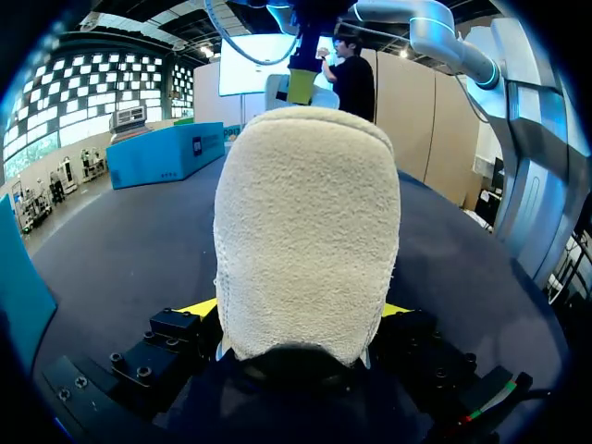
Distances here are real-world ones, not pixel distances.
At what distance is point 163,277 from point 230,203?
0.489 feet

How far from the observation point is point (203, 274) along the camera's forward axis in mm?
161

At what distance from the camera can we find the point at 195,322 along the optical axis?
6.6 centimetres

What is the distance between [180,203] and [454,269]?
41.0cm

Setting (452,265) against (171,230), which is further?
(171,230)

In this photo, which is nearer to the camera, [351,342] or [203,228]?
[351,342]

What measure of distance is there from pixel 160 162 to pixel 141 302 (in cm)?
41.1

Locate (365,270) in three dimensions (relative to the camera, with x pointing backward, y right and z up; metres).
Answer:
(-0.060, 0.023, -0.014)

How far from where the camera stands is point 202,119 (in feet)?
6.781

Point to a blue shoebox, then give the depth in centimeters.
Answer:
(167, 153), 38.3 centimeters

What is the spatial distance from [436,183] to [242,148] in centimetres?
289.0

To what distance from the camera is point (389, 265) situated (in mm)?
62

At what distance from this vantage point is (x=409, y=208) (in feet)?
0.982

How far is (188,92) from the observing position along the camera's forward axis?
13.936 ft

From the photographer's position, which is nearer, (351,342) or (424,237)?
(351,342)

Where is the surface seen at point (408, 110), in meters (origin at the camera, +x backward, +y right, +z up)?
(-1.704, 1.332, 1.358)

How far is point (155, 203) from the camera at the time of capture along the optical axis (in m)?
0.301

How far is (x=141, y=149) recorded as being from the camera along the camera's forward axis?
0.365m
